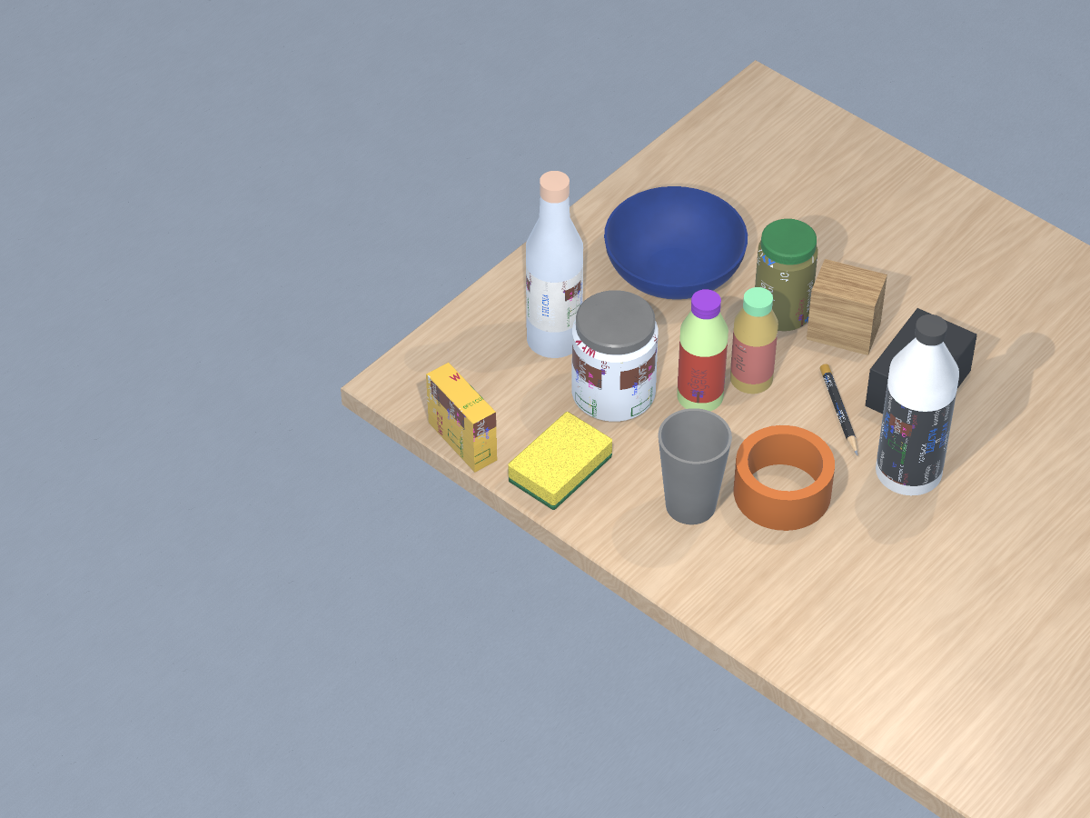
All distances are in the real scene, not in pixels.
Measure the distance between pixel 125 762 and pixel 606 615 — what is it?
0.67 meters

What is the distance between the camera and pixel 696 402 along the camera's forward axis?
2727 millimetres

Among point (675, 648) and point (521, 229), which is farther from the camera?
point (521, 229)

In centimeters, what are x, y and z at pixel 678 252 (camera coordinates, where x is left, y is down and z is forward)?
(-14.9, -17.4, 289.1)

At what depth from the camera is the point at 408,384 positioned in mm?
2766

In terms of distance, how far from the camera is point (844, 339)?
9.145ft

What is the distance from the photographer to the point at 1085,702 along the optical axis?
2.49 meters

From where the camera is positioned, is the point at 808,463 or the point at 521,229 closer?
the point at 808,463

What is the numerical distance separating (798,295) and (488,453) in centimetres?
38.0

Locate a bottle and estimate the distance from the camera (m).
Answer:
(754, 343), 2.698 m

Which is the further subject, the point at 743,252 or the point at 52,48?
the point at 52,48

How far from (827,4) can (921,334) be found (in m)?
1.97

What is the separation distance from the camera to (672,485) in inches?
102.18

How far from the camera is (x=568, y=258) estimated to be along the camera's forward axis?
2687mm

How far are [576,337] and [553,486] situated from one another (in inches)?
6.24

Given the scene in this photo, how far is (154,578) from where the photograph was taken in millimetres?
3578

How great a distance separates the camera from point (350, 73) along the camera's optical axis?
14.029 feet

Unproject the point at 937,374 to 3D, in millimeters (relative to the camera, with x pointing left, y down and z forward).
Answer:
(-383, -34, 2543)
